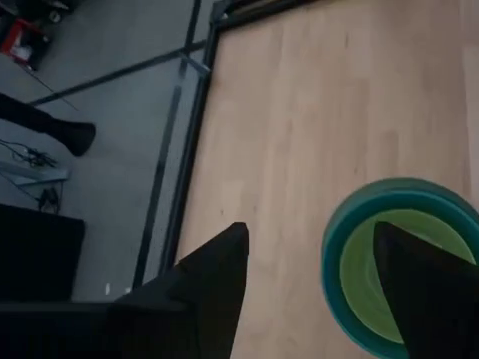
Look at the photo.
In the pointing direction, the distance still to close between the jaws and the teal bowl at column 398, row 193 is 181 mm.
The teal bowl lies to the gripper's right.
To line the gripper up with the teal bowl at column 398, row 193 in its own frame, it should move 94 mm right and 56 mm down.
